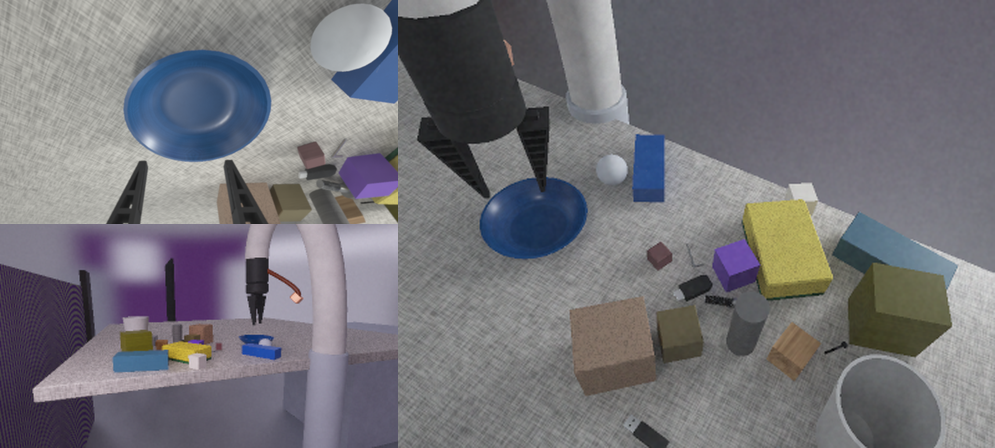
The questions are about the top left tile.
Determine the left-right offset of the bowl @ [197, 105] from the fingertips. right by 1.1 cm
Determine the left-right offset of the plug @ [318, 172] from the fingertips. right by 17.2 cm
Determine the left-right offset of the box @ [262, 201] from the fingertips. right by 10.5 cm
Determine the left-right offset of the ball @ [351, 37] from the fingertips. right by 9.4 cm
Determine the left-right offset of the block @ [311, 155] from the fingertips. right by 14.0 cm
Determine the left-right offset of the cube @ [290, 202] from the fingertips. right by 14.4 cm
